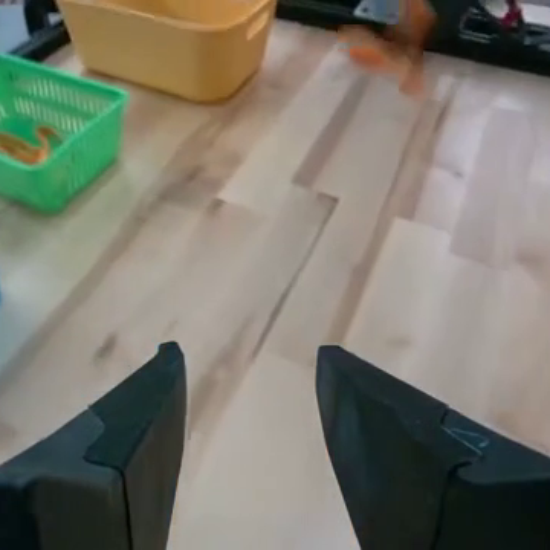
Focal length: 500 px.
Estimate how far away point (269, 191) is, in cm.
39.7
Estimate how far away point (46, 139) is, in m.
0.436
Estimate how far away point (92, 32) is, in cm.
47.0
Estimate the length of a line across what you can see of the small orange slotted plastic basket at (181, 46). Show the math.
True size ≈ 18.9 cm
Opposite edges: (77, 51), (265, 51)
Size in the image = 265 - 77 = 188 px
